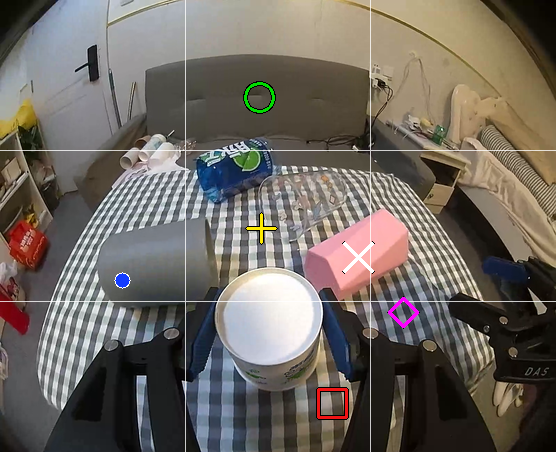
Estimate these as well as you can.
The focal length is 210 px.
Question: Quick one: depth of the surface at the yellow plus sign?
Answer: The estimated depth of the surface at the yellow plus sign from the camera is 25.2 cm.

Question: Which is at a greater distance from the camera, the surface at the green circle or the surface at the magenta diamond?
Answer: Between the surface at the green circle and the surface at the magenta diamond, the object deeper in the scene is the surface at the green circle.

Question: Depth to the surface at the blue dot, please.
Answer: The camera is separated from the surface at the blue dot by 13.3 cm.

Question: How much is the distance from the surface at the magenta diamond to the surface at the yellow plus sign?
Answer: Straight-line distance, the surface at the magenta diamond to the surface at the yellow plus sign: 18.6 cm.

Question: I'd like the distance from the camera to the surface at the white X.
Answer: The distance from the camera to the surface at the white X is 16.3 cm.

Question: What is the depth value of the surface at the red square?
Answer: Along the camera's viewing axis, the surface at the red square is 12.3 cm out.

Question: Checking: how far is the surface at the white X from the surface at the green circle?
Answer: The distance from the surface at the white X to the surface at the green circle is 96.8 cm.

